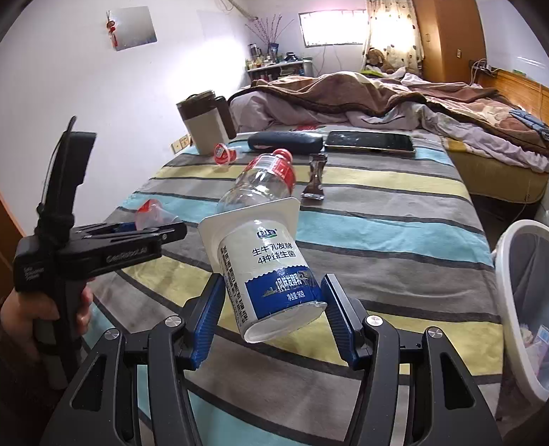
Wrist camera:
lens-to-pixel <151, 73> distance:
112.0 cm
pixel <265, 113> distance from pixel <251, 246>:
79.9 cm
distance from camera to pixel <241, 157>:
39.1 cm
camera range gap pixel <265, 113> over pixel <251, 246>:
66.8 cm
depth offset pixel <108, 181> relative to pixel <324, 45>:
-94.7 cm
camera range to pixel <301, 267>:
10.4 cm
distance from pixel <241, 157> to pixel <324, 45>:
275.2 cm
